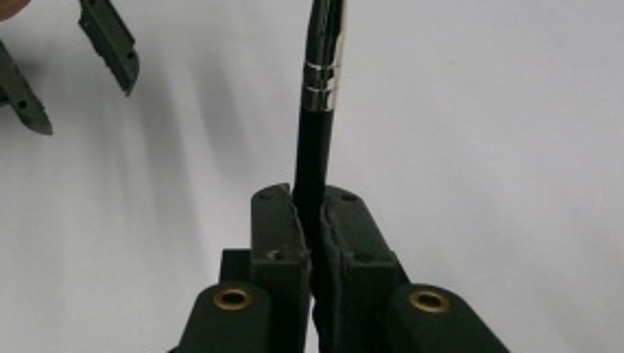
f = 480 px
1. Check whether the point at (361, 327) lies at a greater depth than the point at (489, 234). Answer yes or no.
No.
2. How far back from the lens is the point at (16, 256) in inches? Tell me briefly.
Approximately 9.7 inches.
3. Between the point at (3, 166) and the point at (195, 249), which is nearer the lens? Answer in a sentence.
The point at (195, 249) is in front.
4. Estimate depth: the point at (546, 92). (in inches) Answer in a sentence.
Its depth is about 11.4 inches.
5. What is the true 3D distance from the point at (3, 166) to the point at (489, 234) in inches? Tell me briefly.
Straight line: 11.5 inches.
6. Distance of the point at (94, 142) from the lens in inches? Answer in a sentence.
It's 11.6 inches away.
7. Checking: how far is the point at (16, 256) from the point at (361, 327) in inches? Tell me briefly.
~9.6 inches
